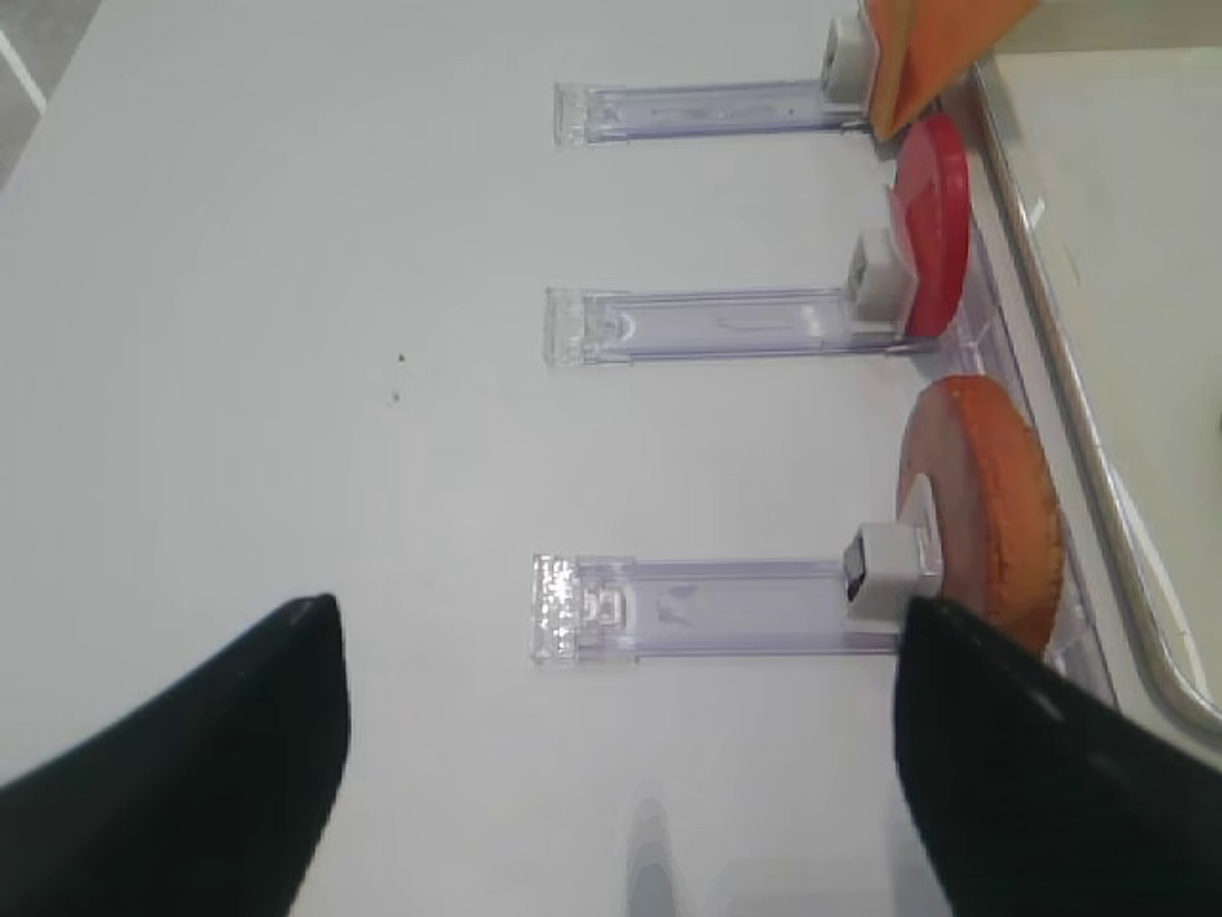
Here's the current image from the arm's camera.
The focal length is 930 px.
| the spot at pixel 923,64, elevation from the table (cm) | 4 |
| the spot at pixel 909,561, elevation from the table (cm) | 4 |
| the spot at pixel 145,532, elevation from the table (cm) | 0 |
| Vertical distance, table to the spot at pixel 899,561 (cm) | 4 |
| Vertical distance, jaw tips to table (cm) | 20 |
